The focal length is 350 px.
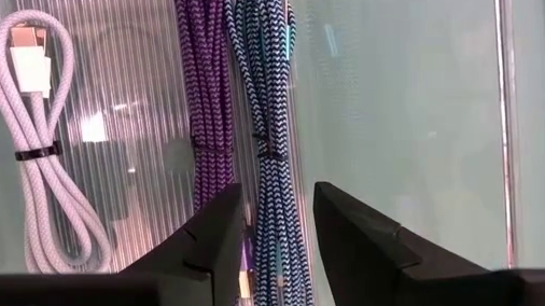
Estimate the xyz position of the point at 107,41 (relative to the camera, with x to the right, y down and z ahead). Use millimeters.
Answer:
(-71, -48, 144)

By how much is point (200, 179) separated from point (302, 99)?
6.7 cm

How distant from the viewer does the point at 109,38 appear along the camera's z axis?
0.474 ft

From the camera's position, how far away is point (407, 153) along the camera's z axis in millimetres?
189

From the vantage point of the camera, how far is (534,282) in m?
0.038

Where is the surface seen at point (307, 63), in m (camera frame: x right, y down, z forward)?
(0.017, -0.044, 0.169)

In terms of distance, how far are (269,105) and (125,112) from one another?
0.065m

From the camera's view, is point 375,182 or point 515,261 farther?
point 515,261

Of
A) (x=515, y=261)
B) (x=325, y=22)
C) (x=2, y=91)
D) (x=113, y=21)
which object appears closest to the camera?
(x=2, y=91)

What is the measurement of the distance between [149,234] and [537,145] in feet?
0.730

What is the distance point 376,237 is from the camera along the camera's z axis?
2.85 inches

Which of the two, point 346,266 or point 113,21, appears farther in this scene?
point 113,21

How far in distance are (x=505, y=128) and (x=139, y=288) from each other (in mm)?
225

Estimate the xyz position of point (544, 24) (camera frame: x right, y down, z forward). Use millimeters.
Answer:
(156, -74, 205)

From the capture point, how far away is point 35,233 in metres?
0.132

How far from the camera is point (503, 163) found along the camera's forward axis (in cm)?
20.6

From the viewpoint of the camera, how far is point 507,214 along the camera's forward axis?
0.692ft

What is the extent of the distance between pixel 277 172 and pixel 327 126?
53 millimetres

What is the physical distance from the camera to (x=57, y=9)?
0.453 ft

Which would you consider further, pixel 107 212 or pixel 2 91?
pixel 107 212

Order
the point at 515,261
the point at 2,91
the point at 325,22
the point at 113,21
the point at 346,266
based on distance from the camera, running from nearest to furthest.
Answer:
the point at 346,266 → the point at 2,91 → the point at 113,21 → the point at 325,22 → the point at 515,261

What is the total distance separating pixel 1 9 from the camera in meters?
0.133

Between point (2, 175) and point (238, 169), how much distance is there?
0.323 feet
